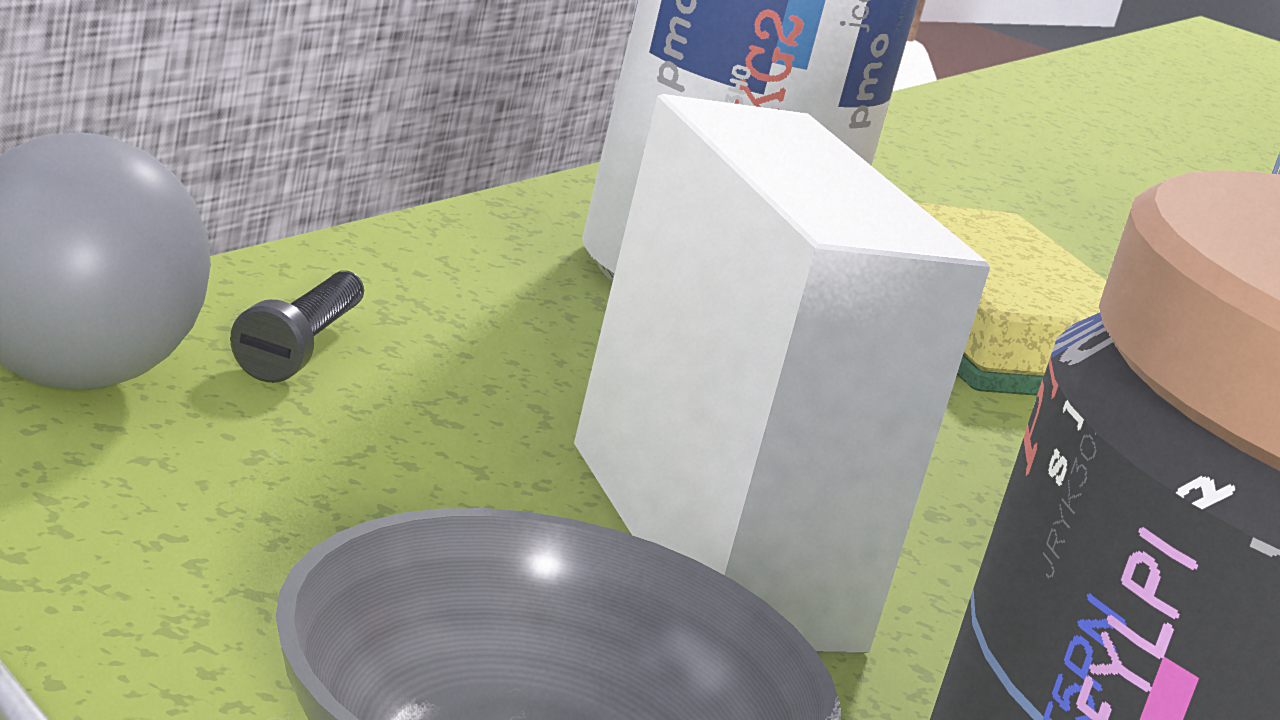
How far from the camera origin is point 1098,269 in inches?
28.77

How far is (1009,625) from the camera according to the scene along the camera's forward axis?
21.6 cm

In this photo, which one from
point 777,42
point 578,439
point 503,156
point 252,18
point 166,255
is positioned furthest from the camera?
point 503,156

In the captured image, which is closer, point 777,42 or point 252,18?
point 777,42

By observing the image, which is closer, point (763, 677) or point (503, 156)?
point (763, 677)

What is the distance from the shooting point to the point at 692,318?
42.8 cm

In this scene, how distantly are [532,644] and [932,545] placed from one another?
0.136 m

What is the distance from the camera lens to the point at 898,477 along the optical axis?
0.408 m

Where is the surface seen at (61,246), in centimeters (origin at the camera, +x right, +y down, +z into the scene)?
(-12.0, -2.4, 42.1)

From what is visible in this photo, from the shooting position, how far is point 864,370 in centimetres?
39.4

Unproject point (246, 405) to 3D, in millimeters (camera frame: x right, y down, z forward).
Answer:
(-91, 10, 468)

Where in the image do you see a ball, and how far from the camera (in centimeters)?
(95, 261), 42.3 centimeters

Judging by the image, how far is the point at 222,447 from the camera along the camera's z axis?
1.462 feet

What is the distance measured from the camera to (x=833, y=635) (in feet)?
1.379

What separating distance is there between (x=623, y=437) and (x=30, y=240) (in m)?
0.135

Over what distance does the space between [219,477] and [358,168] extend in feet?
2.131

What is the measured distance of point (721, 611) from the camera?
0.379 metres

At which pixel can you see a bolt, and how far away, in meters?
[290, 328], 0.474 meters

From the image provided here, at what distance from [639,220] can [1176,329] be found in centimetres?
26.8
